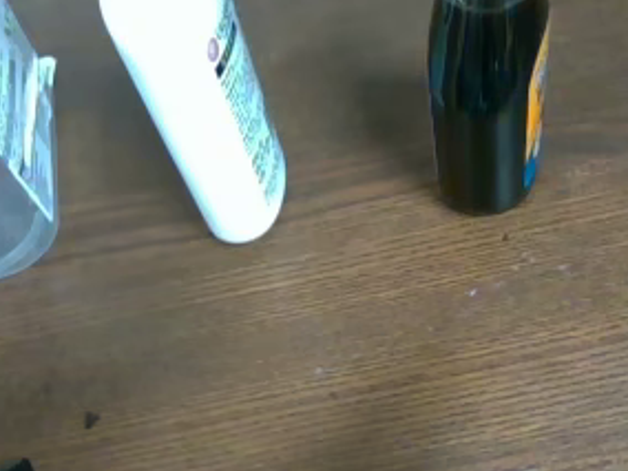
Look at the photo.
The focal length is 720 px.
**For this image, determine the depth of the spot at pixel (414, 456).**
20.2 cm

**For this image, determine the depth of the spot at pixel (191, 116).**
21.2 cm

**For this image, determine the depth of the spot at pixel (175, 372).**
23.5 cm

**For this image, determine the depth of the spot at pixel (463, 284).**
23.2 cm

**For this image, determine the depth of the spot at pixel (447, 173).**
23.8 cm

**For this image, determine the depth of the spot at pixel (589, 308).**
21.7 cm

